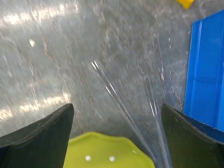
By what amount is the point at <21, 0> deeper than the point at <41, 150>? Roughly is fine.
Around 14 centimetres, I think.
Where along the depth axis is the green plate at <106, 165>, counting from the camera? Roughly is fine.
26 centimetres.
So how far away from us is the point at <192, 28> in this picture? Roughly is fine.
About 26 centimetres.
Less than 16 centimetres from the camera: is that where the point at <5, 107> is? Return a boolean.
false
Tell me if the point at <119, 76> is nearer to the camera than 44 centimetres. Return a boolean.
true
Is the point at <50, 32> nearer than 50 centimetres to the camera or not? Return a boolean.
true
